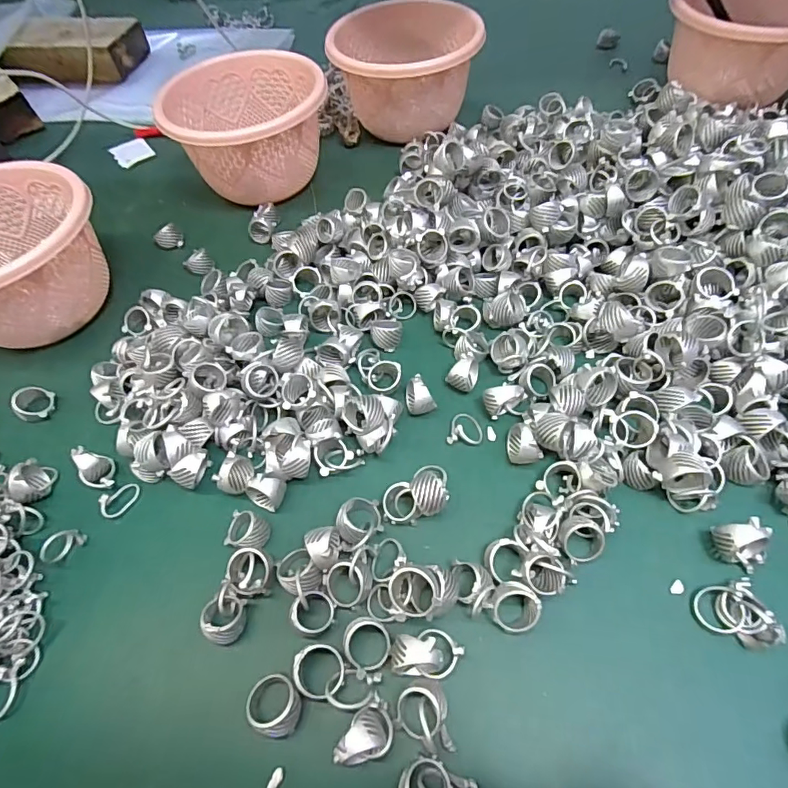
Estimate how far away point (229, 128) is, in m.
0.42
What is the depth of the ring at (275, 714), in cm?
23.6
